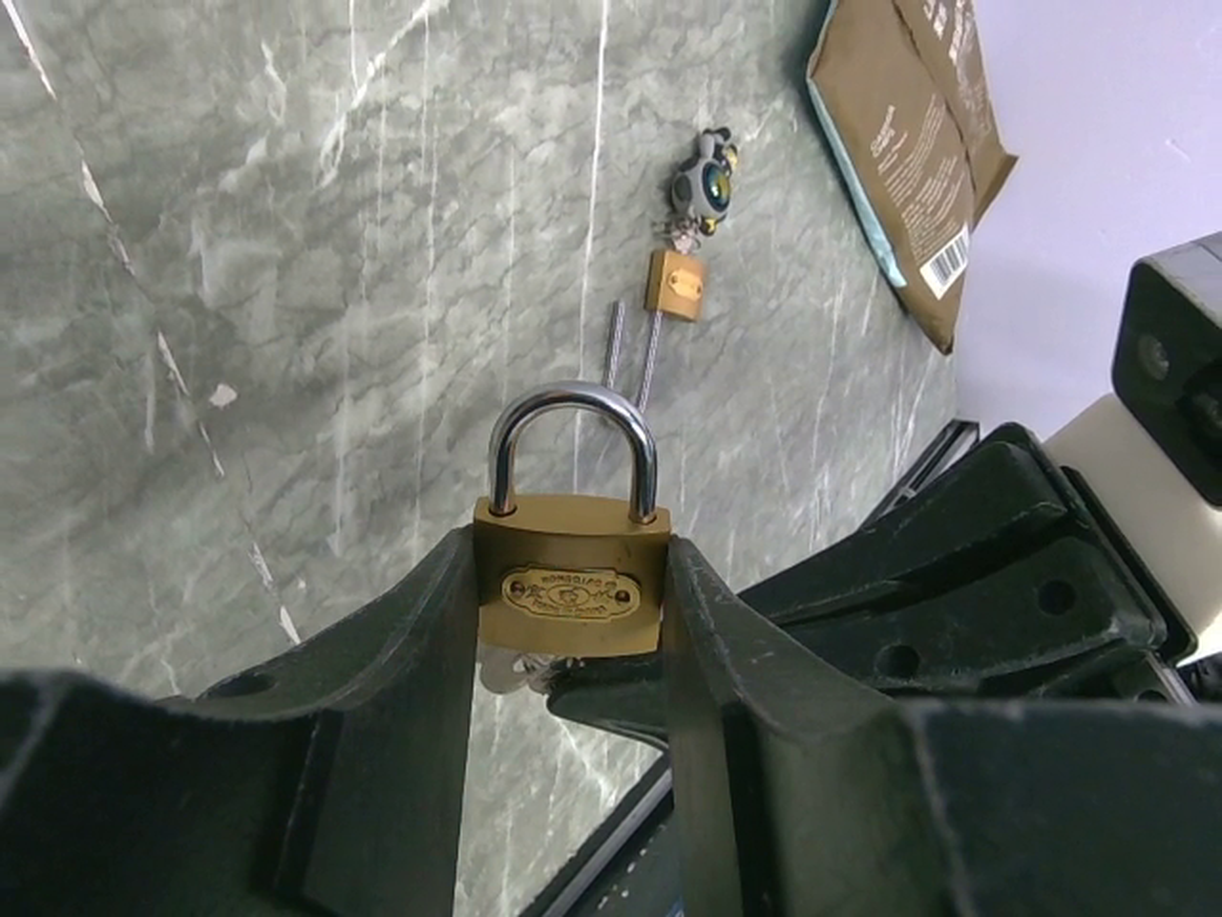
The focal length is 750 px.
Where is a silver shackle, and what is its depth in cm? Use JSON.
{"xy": [583, 396], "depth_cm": 12.7}
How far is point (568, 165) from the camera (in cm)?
28.2
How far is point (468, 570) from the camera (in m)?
0.125
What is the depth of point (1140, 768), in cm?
3.2
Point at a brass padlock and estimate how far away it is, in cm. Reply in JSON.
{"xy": [569, 564], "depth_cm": 13.9}
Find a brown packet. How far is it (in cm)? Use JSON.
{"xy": [898, 86], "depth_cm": 42.0}
